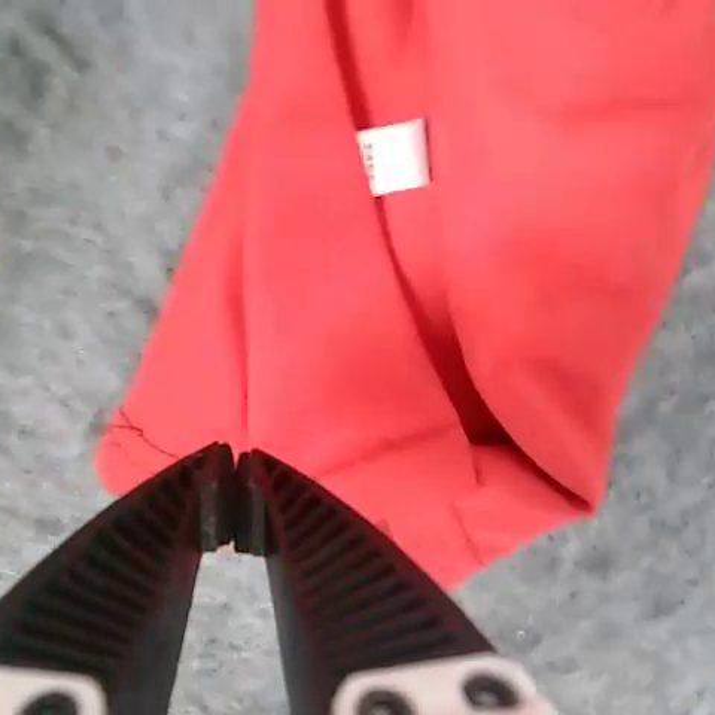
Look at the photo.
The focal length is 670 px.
Before I do anything, I need to know how wide the white label is. I need it in centimetres. Answer in a sentence.

I'd estimate 1.6 centimeters.

If I'm looking through this camera, how far away is the red shirt (centimetres)? Answer in a sentence.

The red shirt sits about 18.3 centimeters away.

Estimate how far from the lens the white label is. I need it in centimetres. Tell me briefly.

17.0 centimeters or so.

